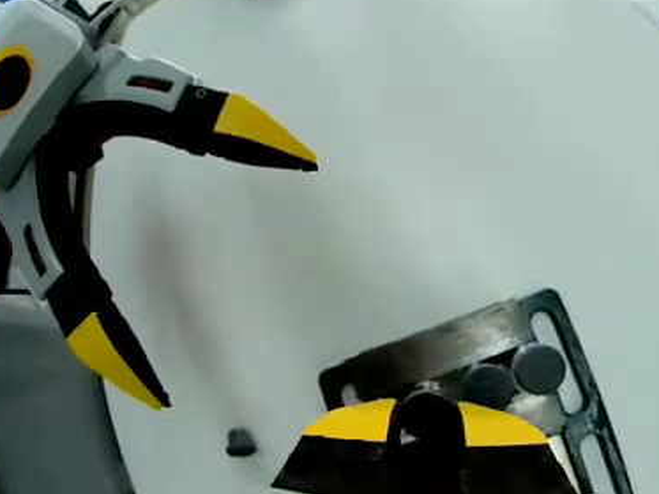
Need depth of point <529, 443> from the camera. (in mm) That's 70 millimetres.
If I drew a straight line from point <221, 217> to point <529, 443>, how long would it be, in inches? My estimate is 9.2 inches.
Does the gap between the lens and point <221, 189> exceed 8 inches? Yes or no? Yes.
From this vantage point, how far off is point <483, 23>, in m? That's 0.246 metres.
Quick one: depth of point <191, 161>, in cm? That's 29.0 centimetres.
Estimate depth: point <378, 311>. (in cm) Point <378, 311> sits about 20.1 centimetres away.
